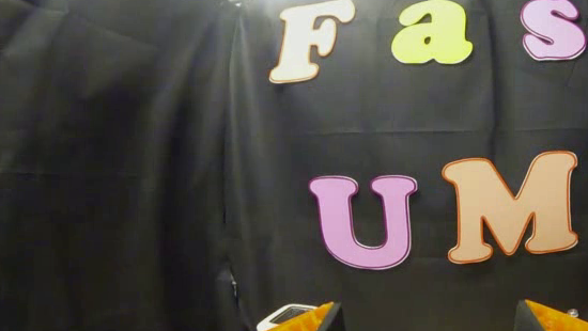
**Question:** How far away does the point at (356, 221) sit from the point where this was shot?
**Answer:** 90.3 centimetres

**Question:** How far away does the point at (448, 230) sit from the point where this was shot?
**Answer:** 78.4 centimetres

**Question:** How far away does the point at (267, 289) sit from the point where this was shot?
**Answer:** 104.7 centimetres

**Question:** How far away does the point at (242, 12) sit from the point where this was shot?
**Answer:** 114.9 centimetres

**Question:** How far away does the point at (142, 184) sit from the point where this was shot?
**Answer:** 89.3 centimetres

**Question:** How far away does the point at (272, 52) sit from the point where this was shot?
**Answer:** 105.9 centimetres

